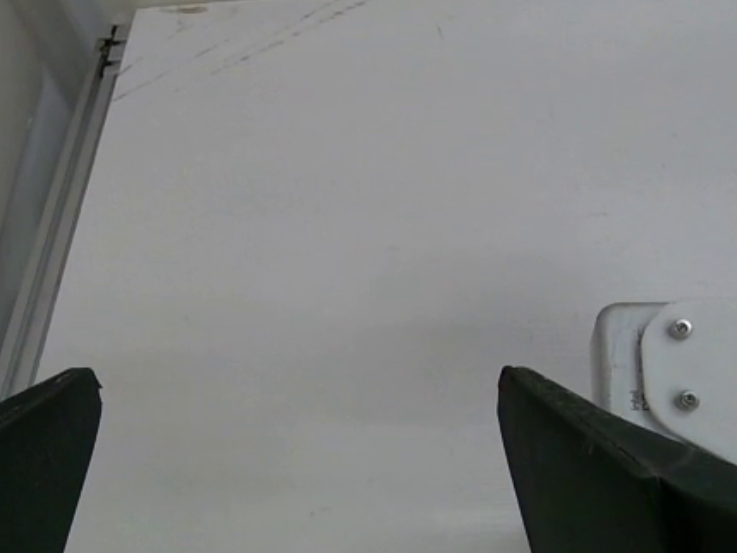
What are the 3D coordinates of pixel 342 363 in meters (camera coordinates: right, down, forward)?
(-0.017, 0.057, 0.438)

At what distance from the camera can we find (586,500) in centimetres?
10.2

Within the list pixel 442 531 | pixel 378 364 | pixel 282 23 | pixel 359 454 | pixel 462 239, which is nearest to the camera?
pixel 442 531

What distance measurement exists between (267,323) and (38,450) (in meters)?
0.34

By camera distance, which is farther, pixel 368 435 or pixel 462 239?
pixel 462 239

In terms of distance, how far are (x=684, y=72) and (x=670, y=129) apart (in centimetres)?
6.3

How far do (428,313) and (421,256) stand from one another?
0.149 ft

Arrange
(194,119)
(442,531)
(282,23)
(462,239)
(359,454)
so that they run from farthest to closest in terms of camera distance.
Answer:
1. (282,23)
2. (194,119)
3. (462,239)
4. (359,454)
5. (442,531)

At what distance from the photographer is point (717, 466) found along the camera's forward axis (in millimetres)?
89

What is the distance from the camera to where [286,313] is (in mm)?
460

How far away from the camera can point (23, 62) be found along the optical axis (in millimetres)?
630

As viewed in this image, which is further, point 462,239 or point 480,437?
point 462,239

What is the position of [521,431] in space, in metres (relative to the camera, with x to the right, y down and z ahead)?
(0.030, 0.031, 0.134)

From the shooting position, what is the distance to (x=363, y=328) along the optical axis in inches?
17.75

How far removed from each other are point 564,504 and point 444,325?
1.114 feet

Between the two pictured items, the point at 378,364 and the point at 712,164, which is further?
the point at 712,164

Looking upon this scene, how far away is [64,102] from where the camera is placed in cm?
68.5

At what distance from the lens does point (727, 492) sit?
7.9cm

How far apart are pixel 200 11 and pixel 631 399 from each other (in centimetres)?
57.8

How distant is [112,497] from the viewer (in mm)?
397

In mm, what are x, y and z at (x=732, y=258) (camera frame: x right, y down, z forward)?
(243, -12, 468)

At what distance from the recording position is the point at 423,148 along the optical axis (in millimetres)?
531

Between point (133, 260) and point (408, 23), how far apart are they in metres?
0.32
